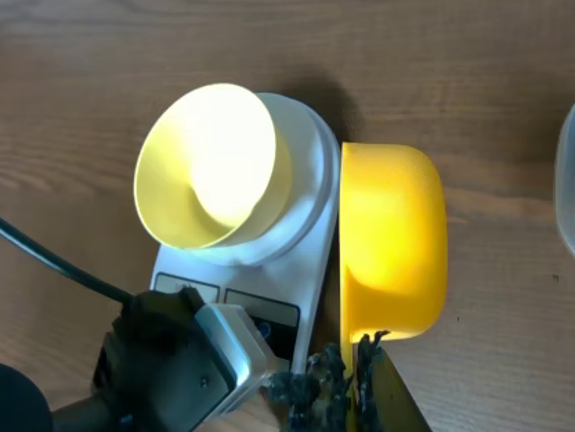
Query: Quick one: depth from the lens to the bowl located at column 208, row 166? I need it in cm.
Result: In this image, the depth of the bowl located at column 208, row 166 is roughly 36.2 cm.
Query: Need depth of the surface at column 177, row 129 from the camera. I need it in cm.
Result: In this image, the depth of the surface at column 177, row 129 is roughly 34.8 cm.
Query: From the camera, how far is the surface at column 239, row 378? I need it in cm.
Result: The surface at column 239, row 378 appears at a camera distance of 19.4 cm.
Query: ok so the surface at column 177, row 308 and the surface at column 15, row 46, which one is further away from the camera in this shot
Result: Looking at the surface at column 177, row 308 and the surface at column 15, row 46, the one further back is the surface at column 15, row 46.
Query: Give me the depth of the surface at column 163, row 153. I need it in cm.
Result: The depth of the surface at column 163, row 153 is 35.2 cm.
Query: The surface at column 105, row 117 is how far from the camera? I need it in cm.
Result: The distance from the camera to the surface at column 105, row 117 is 51.9 cm.
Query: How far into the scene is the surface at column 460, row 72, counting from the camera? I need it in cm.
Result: The estimated depth of the surface at column 460, row 72 from the camera is 32.8 cm.
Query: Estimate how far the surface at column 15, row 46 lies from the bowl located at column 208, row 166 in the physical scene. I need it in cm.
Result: The bowl located at column 208, row 166 and the surface at column 15, row 46 are 46.5 cm apart.
